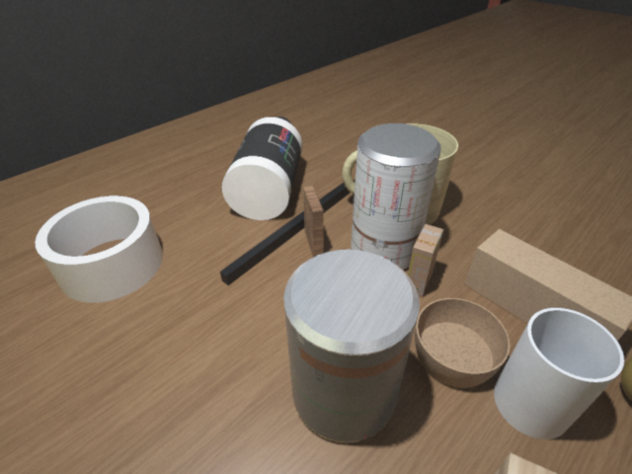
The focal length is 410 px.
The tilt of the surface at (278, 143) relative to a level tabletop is 30 degrees.
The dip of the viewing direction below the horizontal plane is 41 degrees.
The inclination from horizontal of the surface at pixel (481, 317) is 84 degrees.
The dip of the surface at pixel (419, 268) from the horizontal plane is 90 degrees.
